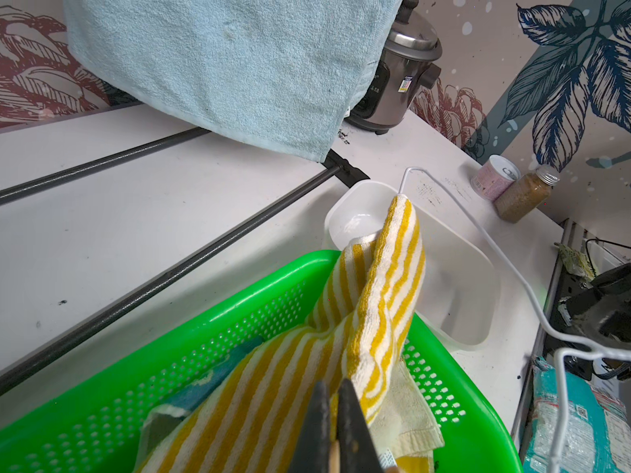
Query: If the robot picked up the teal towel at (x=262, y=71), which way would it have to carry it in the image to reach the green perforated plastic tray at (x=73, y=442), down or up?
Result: down
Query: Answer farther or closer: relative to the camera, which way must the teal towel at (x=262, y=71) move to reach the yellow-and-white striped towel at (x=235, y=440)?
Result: closer
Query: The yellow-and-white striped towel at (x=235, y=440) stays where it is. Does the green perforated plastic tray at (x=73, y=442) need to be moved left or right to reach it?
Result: right
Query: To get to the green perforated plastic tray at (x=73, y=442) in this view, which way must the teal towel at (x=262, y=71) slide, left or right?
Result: left
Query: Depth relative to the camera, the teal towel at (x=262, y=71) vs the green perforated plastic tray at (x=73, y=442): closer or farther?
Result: farther
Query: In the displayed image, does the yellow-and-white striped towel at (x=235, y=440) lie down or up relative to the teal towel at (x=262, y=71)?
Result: down
